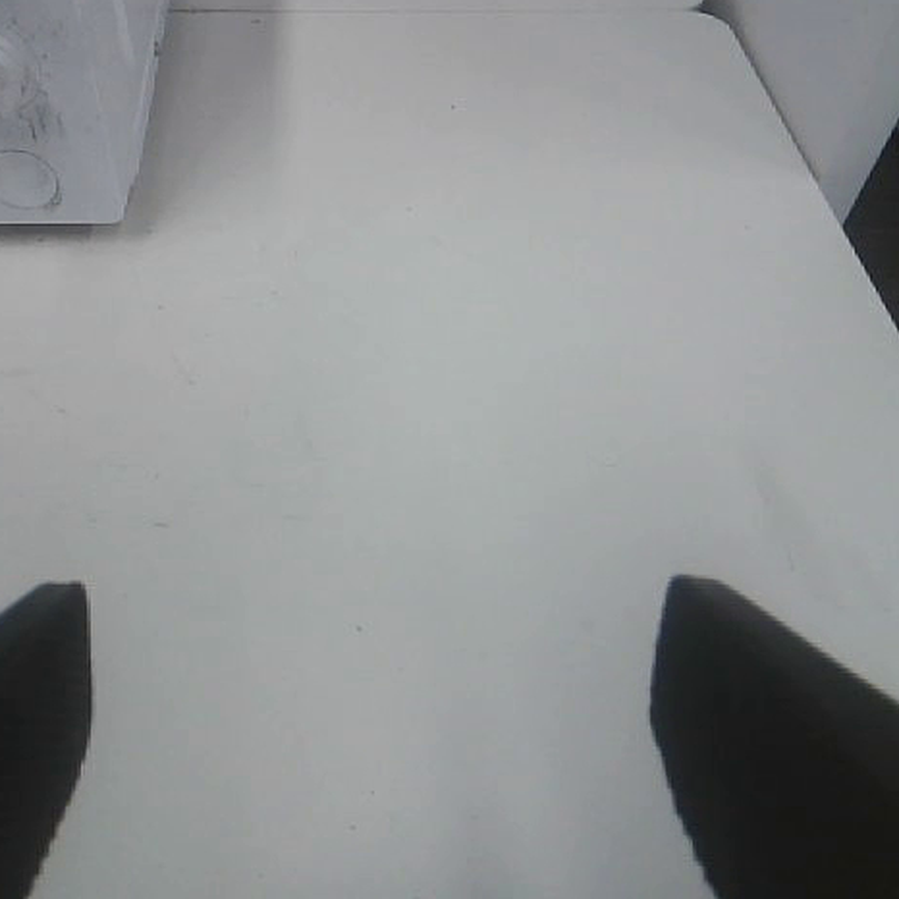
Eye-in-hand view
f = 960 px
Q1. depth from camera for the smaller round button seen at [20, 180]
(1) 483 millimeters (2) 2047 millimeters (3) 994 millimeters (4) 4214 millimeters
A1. 1

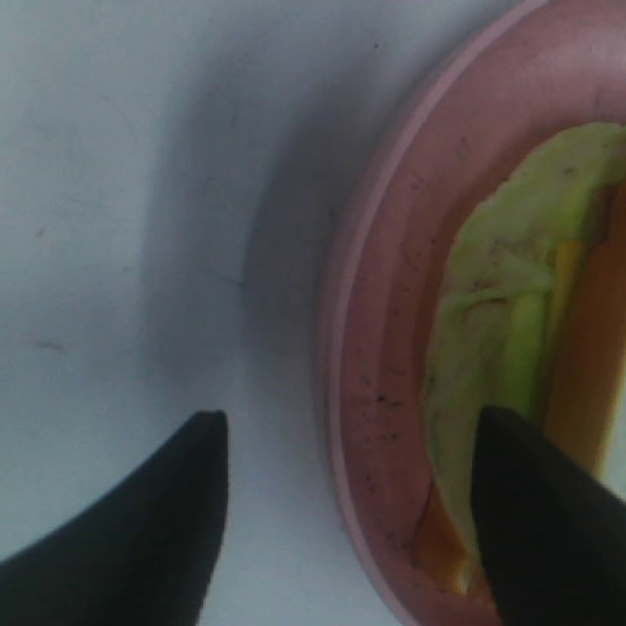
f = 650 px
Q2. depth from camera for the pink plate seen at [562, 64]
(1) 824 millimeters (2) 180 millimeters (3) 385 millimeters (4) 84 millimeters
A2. 2

